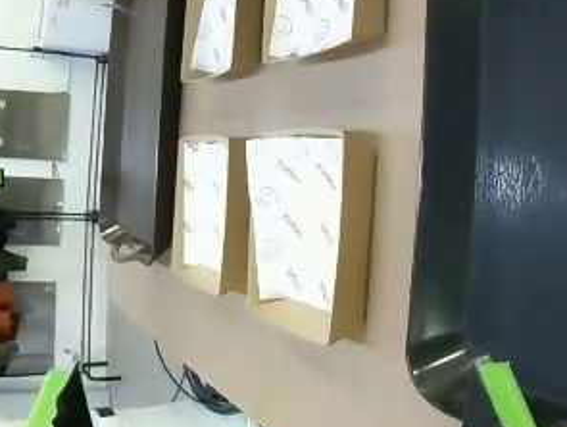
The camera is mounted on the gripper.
(1) What's the distance from my viewpoint to the surface at (275, 199)?
[A] 40.2 inches
[B] 21.3 inches
Solution: B
(2) I'd like the distance from the camera to the surface at (554, 56).
[A] 3.1 inches
[B] 12.8 inches
[C] 6.3 inches
Solution: B
(3) So how far away from us is the surface at (143, 381) in this picture?
[A] 83.7 inches
[B] 50.6 inches
[C] 30.6 inches
[D] 138.5 inches
Solution: D
(4) Please identify which of the surface at (542, 2) and the surface at (116, 383) is nearest the camera.
[A] the surface at (116, 383)
[B] the surface at (542, 2)
Solution: B
(5) How far back from the lens is the surface at (214, 18)?
[A] 87.1 inches
[B] 48.8 inches
[C] 27.4 inches
[D] 15.3 inches
Solution: C
(6) Report the depth value at the surface at (66, 229).
[A] 282.4 inches
[B] 86.0 inches
[C] 155.9 inches
Solution: C
(7) distance from the surface at (143, 381) to the surface at (542, 2)?
[A] 135.6 inches
[B] 263.7 inches
Solution: A
(8) I'm wondering how far the surface at (214, 18) is from the surface at (554, 56).
[A] 10.1 inches
[B] 5.9 inches
[C] 3.4 inches
[D] 17.4 inches
Solution: D
